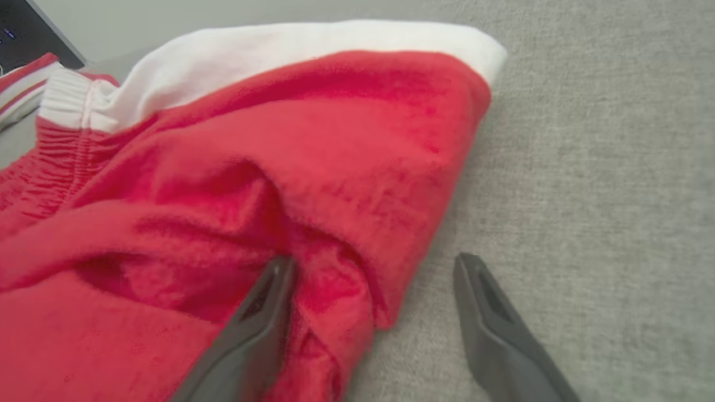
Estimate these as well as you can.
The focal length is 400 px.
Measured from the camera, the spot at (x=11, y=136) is 34 centimetres away.
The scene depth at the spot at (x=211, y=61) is 14 centimetres.
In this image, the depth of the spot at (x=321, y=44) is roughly 14 centimetres.
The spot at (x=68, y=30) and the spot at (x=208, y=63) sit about 105 centimetres from each other.
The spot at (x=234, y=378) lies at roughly 7 centimetres from the camera.
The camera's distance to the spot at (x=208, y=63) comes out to 14 centimetres.
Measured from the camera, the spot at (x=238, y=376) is 7 centimetres away.
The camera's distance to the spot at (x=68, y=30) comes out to 93 centimetres.
